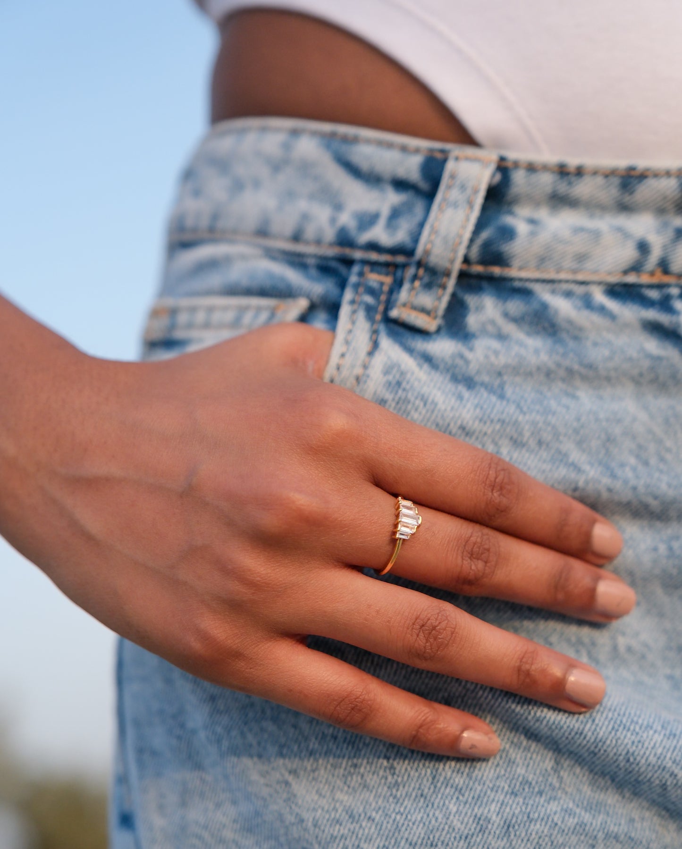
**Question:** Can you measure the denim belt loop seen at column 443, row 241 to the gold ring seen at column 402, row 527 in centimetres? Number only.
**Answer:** 7.6

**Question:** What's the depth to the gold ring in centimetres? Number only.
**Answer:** 22.7

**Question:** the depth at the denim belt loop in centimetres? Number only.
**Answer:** 23.9

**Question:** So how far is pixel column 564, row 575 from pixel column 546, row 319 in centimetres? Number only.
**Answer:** 6.8

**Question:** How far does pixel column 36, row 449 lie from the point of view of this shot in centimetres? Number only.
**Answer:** 24.4

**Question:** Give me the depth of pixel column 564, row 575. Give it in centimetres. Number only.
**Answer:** 24.0

